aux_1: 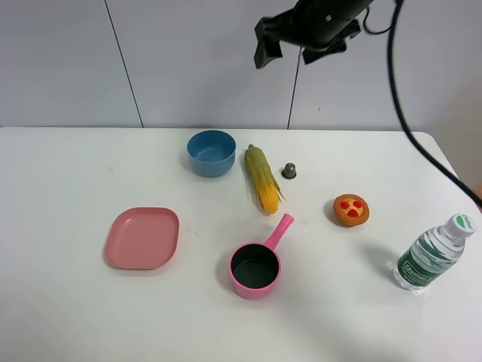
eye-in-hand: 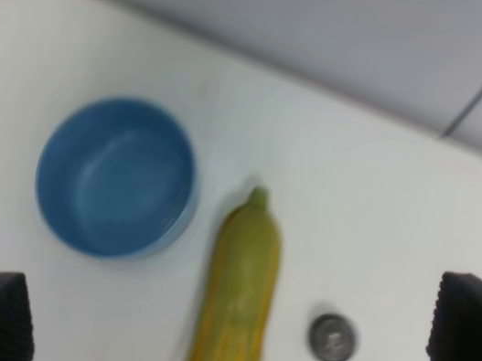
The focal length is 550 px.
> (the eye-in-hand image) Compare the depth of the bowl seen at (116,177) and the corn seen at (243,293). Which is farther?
the bowl
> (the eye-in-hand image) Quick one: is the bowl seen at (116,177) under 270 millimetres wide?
yes
